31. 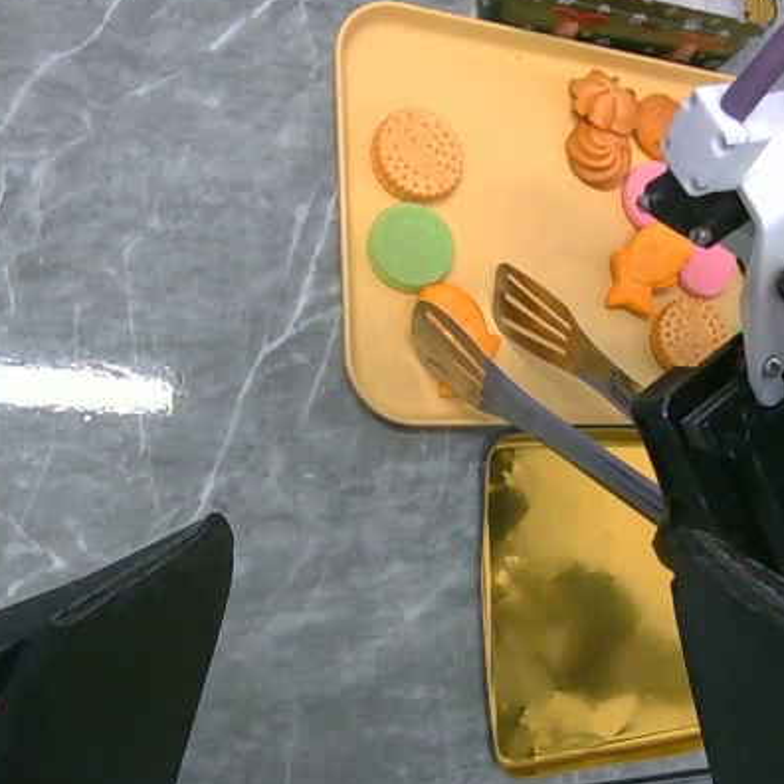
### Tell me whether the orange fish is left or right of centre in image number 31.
Right.

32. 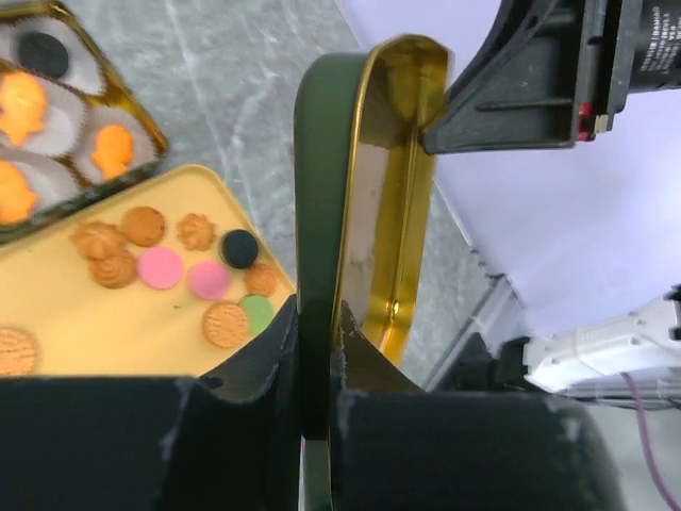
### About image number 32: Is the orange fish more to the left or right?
Left.

